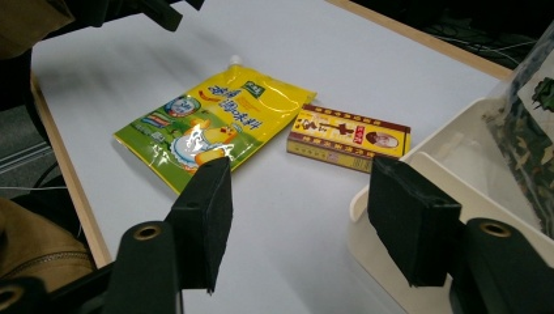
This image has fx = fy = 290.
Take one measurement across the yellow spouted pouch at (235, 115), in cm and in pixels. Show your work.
Real span ≈ 20.1 cm
Edge pixels: (147, 165), (291, 84)
Span in the image = √((291 − 147)² + (165 − 84)²) = 165 px
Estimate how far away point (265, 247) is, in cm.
24.4
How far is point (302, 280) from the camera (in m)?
0.23
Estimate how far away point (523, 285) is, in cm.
5.1
